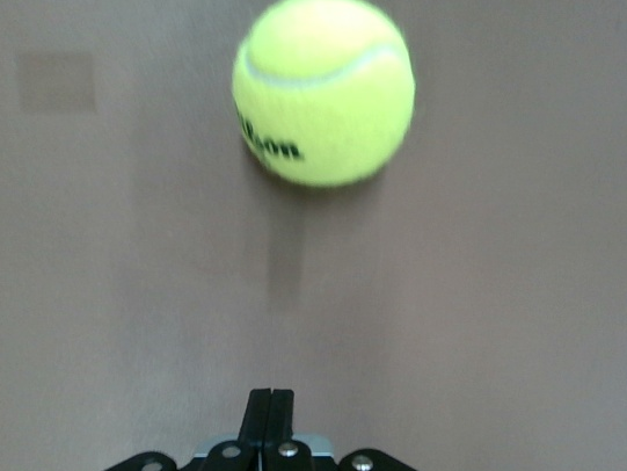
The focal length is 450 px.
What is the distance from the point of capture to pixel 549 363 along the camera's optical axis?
0.796 ft

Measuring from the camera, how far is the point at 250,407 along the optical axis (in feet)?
0.472

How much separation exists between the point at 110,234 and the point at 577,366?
0.818ft

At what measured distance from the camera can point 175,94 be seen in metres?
0.191

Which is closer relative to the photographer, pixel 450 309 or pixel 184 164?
pixel 184 164

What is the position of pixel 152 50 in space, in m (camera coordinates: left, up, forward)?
(0.068, 0.078, 0.187)

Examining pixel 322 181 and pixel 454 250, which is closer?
pixel 322 181

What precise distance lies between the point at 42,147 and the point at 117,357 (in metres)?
0.097

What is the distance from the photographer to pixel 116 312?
199mm

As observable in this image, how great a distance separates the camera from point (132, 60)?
18.7 centimetres

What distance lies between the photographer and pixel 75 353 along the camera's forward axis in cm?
19.8

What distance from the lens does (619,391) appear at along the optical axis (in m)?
0.253

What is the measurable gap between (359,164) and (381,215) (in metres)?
0.055

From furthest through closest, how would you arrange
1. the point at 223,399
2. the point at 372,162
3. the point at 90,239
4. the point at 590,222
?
the point at 590,222 > the point at 223,399 > the point at 90,239 > the point at 372,162

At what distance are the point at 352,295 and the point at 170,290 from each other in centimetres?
8.5

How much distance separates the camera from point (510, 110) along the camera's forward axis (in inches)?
8.62

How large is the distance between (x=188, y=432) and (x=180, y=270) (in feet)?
0.261

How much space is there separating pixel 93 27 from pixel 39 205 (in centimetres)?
7.8

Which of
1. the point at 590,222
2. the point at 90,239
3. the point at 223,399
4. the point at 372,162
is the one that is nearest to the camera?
the point at 372,162

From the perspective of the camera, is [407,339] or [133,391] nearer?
[133,391]

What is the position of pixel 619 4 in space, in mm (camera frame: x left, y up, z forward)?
(-147, 111, 221)

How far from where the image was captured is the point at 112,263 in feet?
0.643

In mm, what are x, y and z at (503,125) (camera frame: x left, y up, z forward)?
(-91, 53, 219)
